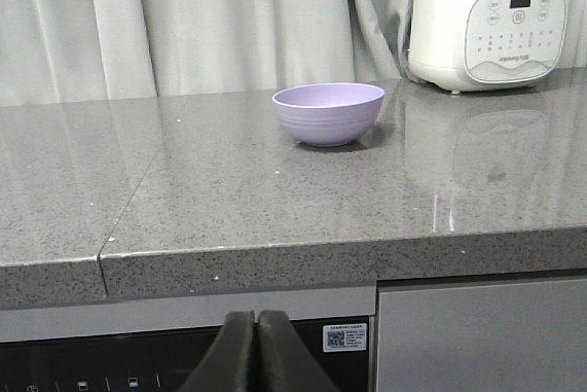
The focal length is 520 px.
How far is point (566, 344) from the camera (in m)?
0.472
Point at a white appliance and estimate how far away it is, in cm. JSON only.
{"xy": [476, 39], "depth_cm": 75.7}
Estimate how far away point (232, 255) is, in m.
0.414
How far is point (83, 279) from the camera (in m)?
0.419
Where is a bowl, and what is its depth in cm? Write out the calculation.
Location: (325, 114)
Opposite edges: (280, 117), (378, 112)
Apparent span = √((378 - 280)² + (117 - 112)²) = 98 px
Actual span ≈ 11.4 cm
Depth = focal length · actual span / apparent span = 520 · 11.4 / 98 = 60.5 cm
